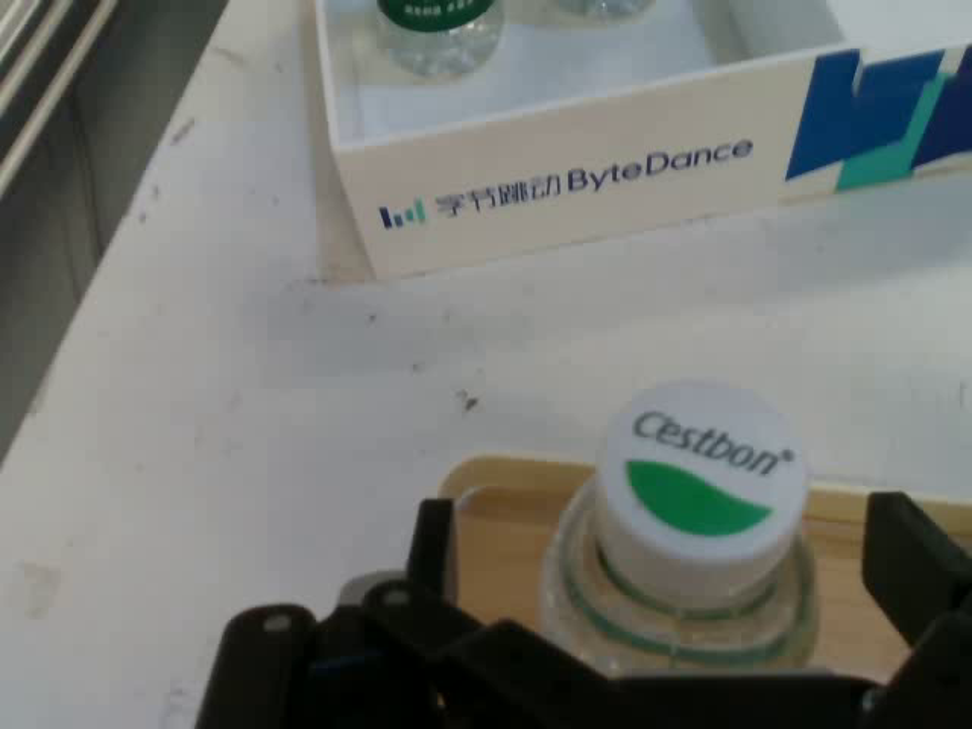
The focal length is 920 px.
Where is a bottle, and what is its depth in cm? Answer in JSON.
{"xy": [436, 38], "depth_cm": 43.2}
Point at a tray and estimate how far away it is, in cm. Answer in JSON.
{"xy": [511, 500], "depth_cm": 34.2}
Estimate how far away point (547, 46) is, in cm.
46.0
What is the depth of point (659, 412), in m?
0.145
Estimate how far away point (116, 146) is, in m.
0.767
